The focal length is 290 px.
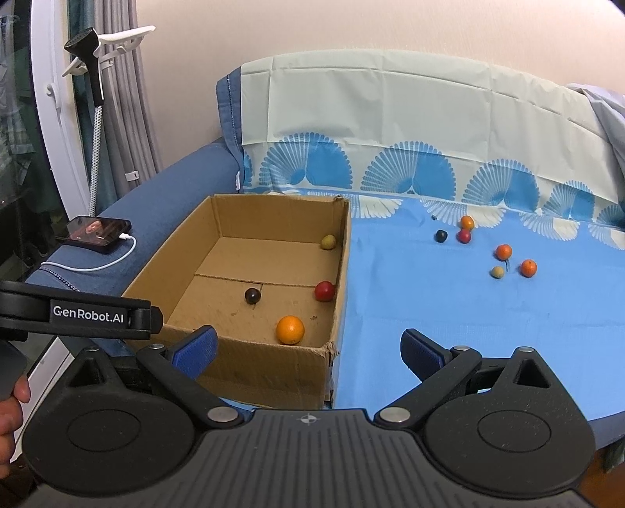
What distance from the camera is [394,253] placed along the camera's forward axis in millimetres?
594

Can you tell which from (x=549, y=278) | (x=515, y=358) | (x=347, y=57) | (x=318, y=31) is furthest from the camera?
(x=318, y=31)

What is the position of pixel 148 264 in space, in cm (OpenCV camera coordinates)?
(-23.6, 0.5, 38.3)

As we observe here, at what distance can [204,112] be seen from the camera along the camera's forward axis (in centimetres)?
93.6

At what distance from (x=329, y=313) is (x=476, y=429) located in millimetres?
392

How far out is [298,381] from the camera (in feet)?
0.97

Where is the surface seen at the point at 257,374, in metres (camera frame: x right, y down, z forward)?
(-0.058, 0.125, 0.303)

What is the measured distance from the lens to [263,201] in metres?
0.56

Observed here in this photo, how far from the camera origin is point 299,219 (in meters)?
0.56

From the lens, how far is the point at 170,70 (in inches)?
33.16

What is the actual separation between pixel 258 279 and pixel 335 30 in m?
0.78

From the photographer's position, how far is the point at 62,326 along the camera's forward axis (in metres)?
0.09

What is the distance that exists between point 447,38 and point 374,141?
448 millimetres

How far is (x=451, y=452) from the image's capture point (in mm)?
42

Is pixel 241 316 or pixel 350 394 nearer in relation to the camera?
pixel 350 394

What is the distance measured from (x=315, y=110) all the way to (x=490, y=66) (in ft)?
1.77

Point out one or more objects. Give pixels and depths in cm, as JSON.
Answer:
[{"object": "box", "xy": [250, 289], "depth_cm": 46.1}, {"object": "blue cloth", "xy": [488, 305], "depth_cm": 45.4}]

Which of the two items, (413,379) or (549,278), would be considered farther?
(549,278)
